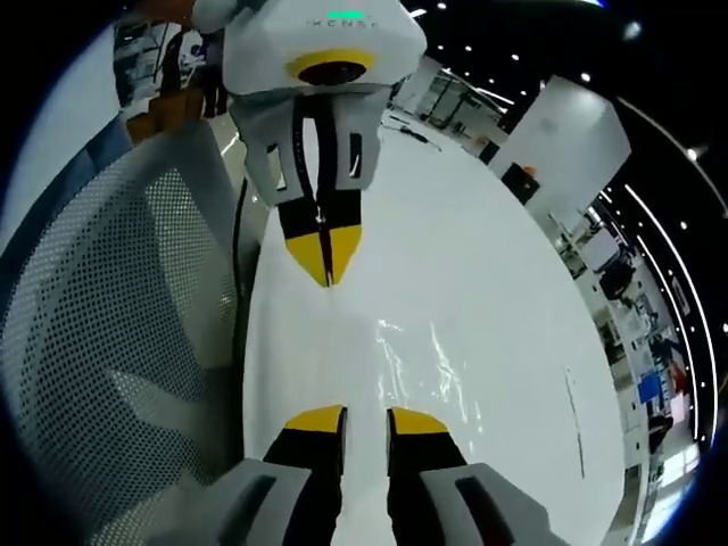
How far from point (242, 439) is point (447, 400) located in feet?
0.683

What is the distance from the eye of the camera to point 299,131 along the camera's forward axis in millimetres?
109

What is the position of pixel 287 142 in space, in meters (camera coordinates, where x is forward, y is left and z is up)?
(0.105, 0.040, 0.076)

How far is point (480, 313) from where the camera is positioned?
0.330 meters

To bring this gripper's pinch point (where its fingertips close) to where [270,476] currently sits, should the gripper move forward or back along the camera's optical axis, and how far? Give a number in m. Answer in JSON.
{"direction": "back", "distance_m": 0.079}

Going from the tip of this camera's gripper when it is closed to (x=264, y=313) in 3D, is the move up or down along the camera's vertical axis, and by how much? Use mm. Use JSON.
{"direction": "up", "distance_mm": 32}

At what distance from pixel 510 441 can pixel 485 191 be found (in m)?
0.713

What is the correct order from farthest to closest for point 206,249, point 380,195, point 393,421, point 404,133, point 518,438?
point 404,133
point 380,195
point 518,438
point 206,249
point 393,421

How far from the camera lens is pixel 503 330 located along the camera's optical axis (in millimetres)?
332

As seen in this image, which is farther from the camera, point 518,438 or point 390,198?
point 390,198

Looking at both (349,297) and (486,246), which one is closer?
(349,297)

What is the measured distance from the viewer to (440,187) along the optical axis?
1.725ft

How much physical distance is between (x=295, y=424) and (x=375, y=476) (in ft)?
0.484

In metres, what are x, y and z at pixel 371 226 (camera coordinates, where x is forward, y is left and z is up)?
(0.340, -0.011, 0.089)

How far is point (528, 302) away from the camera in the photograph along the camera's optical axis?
0.414 m

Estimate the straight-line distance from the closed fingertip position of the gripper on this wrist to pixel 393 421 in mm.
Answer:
37

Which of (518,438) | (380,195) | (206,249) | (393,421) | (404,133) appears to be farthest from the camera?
(404,133)

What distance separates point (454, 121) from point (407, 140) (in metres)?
3.342

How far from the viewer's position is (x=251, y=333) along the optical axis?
200 millimetres

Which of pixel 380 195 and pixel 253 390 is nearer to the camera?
pixel 253 390

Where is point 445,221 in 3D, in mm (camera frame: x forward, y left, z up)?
(436, -157, 130)

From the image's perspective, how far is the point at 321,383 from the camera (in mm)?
200

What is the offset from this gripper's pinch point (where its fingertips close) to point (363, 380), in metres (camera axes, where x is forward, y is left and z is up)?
(0.088, 0.012, -0.031)

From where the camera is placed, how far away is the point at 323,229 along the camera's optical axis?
0.153m

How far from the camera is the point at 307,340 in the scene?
218 millimetres

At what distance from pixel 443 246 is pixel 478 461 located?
1.067ft

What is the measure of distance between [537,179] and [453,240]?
2.634 meters
